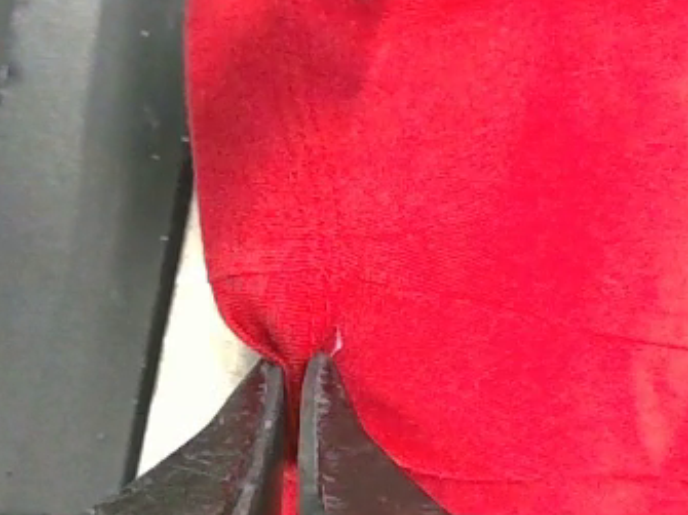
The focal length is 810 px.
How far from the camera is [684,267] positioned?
18.4cm

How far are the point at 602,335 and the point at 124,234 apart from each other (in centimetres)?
13.4

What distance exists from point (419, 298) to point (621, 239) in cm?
4.8

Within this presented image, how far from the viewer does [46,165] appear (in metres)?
0.237

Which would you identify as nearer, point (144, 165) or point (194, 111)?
point (194, 111)

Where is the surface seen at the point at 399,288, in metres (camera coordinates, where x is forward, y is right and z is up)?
(0.187, 0.013, -0.007)

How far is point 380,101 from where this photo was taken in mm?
191

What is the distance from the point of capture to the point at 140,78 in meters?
0.229

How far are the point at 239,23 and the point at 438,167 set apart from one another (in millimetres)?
59

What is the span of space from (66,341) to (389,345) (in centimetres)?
10.9

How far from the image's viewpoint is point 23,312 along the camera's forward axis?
24.1 centimetres

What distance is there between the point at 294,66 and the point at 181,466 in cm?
12.0

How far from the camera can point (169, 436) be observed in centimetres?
23.3

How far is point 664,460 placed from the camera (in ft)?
0.601

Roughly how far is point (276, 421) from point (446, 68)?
0.351 ft

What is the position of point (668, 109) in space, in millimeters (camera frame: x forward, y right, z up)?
(184, 73, 33)

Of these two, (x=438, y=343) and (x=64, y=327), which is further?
(x=64, y=327)

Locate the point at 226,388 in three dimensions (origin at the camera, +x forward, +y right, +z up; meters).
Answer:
(0.227, -0.033, -0.037)

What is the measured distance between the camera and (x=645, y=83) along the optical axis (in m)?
0.184

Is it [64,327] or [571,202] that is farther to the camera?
[64,327]

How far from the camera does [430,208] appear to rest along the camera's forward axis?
18.8 centimetres
